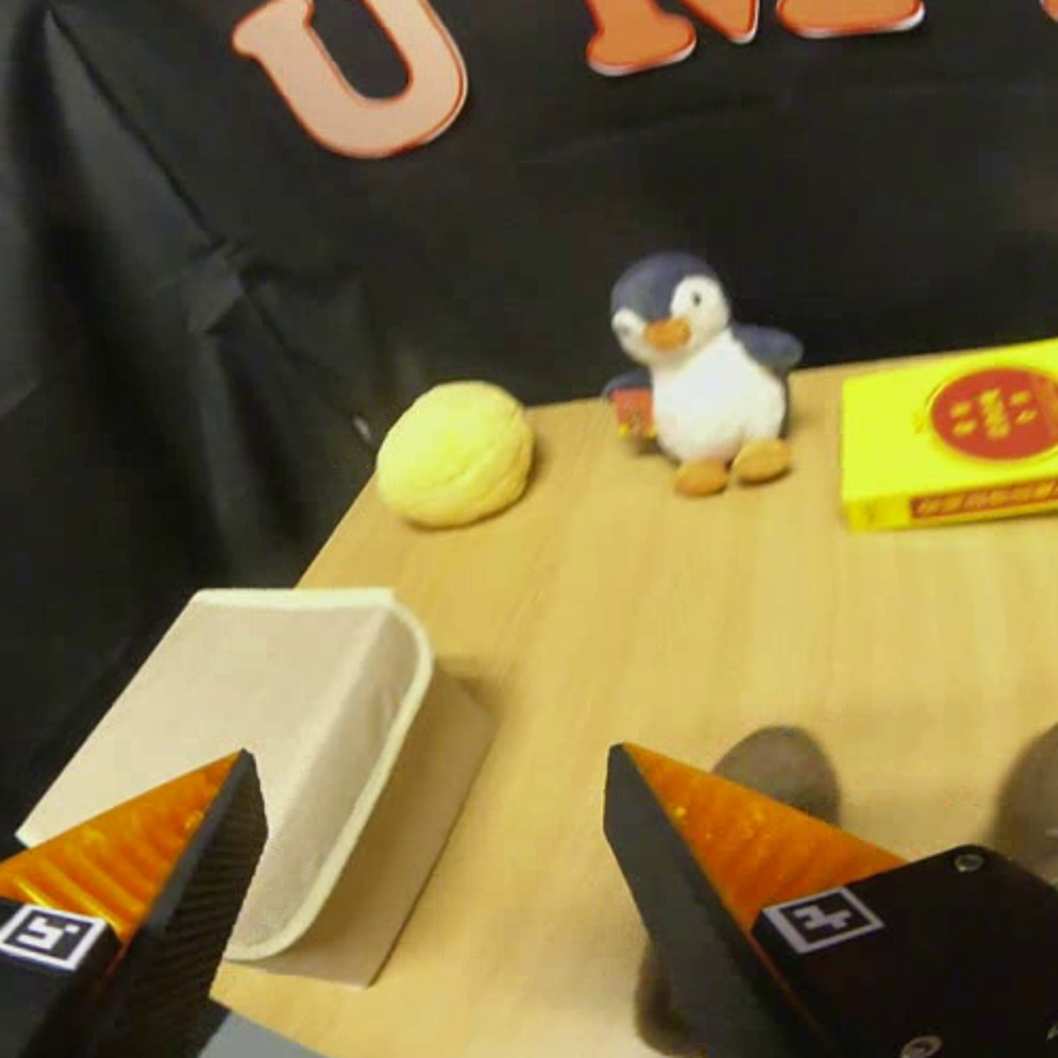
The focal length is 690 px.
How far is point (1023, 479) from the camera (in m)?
0.353
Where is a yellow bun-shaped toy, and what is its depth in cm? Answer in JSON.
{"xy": [453, 464], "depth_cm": 66.2}
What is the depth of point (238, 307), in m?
1.044
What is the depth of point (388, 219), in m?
0.876
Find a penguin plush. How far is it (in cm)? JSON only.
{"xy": [716, 362], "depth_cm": 53.9}
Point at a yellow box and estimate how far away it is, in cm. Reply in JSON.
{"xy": [999, 432], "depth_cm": 39.0}
